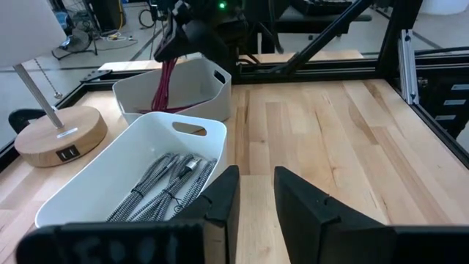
How far away is the bin at pixel column 192, row 93 from the hand's fingertips (inches)? Reply in plain English. roughly 17.5 in
